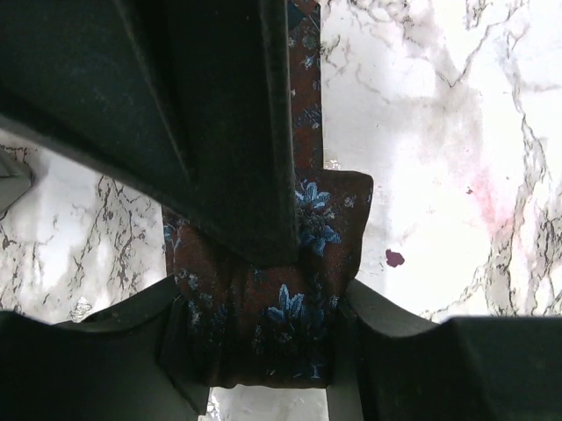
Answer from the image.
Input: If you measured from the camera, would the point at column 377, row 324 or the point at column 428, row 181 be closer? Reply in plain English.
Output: The point at column 377, row 324 is closest.
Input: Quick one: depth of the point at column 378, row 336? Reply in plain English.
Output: It's about 5.7 cm away.
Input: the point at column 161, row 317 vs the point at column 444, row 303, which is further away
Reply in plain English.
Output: The point at column 444, row 303 is the more distant one.
